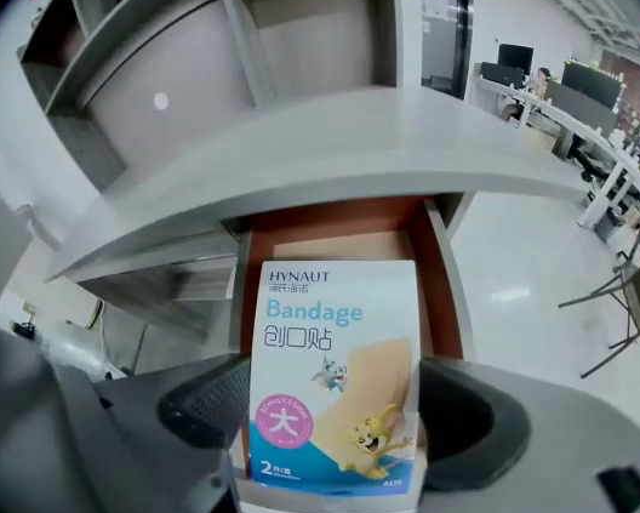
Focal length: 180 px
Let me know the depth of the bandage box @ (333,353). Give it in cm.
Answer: 7.9 centimeters
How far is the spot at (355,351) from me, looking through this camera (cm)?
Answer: 7.8 centimeters
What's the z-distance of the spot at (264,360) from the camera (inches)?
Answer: 3.2 inches
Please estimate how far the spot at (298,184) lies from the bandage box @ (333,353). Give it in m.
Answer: 0.084 meters
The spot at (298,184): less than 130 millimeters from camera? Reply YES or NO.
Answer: YES
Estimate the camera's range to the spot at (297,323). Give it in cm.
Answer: 8.8 centimeters
